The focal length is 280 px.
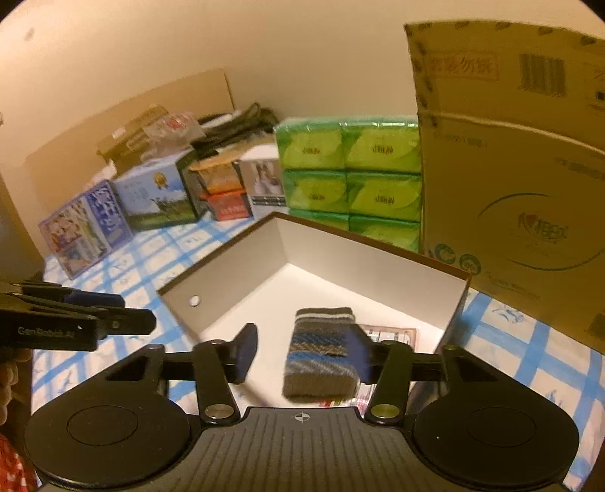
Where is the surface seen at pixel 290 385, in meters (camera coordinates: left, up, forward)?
(0.013, -0.152, 0.324)

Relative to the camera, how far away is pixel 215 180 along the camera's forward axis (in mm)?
696

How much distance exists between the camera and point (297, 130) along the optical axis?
46.1cm

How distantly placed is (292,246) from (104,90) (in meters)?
1.557

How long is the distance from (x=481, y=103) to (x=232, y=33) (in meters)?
1.584

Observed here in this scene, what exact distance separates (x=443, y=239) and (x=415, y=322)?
0.459 feet

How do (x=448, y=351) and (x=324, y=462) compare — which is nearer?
(x=324, y=462)

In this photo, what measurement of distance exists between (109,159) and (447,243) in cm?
147.3

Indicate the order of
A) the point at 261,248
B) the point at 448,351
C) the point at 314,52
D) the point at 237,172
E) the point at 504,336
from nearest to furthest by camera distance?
the point at 448,351
the point at 504,336
the point at 261,248
the point at 237,172
the point at 314,52

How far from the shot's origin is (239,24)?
111.0 cm

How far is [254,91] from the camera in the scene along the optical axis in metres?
1.379

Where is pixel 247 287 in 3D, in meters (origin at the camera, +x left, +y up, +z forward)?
(0.096, -0.048, 0.497)

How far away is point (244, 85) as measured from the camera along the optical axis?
1412 millimetres

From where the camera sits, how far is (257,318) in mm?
457

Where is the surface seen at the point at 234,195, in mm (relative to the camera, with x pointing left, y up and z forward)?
(175, 170, 712)

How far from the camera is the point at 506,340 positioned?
0.310 m

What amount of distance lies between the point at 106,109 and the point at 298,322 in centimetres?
158.4

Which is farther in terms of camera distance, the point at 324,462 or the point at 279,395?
the point at 279,395

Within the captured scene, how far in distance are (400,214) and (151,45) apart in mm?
1740

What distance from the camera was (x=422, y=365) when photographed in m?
0.080

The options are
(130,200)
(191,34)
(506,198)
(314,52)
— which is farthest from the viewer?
(191,34)

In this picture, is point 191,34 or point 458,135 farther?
point 191,34

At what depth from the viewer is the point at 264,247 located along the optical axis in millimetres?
498
